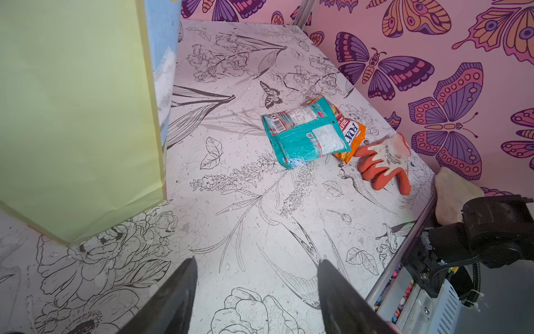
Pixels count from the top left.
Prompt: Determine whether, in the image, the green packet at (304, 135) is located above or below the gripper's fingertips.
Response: above

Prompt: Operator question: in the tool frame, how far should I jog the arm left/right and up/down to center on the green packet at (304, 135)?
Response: 10.5 cm to the right and 3.8 cm down

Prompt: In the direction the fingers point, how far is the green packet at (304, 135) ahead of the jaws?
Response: 30.9 cm

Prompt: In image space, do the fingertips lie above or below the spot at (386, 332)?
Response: above

